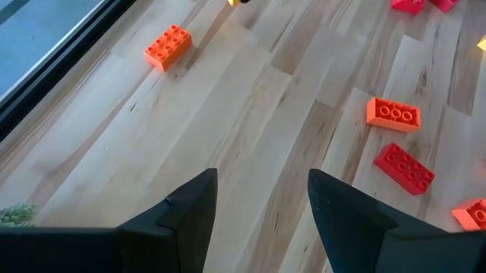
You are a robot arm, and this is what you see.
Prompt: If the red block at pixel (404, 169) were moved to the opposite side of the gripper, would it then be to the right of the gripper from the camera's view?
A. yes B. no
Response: B

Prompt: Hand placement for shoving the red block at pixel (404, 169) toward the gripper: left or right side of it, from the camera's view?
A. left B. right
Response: B

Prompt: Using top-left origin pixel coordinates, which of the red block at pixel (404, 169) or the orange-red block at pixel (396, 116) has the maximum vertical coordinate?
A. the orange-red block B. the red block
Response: B

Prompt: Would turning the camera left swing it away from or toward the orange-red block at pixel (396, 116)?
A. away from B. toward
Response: A

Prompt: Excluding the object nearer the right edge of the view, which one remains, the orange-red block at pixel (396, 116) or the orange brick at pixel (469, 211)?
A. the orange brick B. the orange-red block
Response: B

